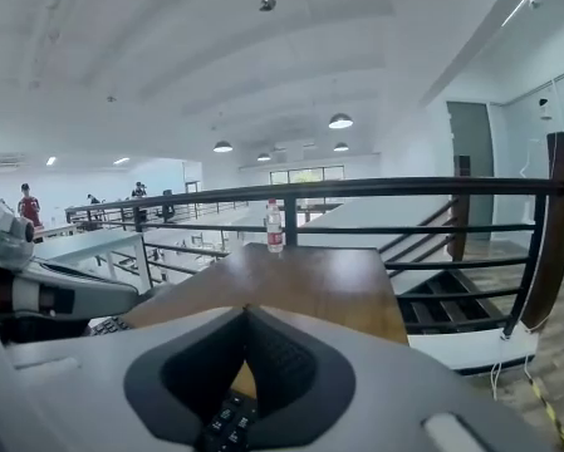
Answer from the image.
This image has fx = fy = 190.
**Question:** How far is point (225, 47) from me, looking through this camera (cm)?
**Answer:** 251.5 cm

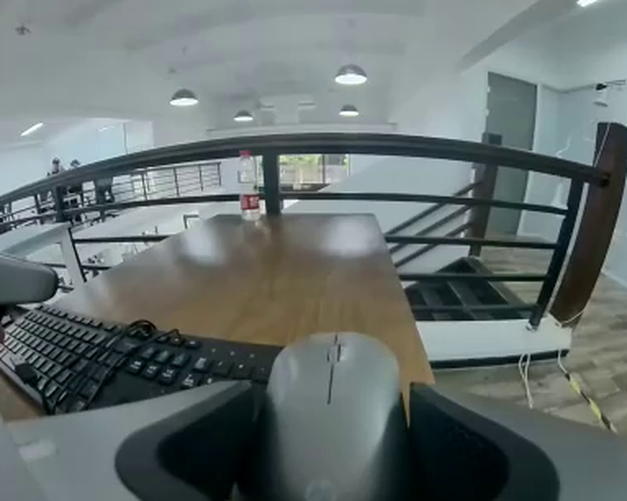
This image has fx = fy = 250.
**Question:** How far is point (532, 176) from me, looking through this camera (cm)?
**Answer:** 285.9 cm

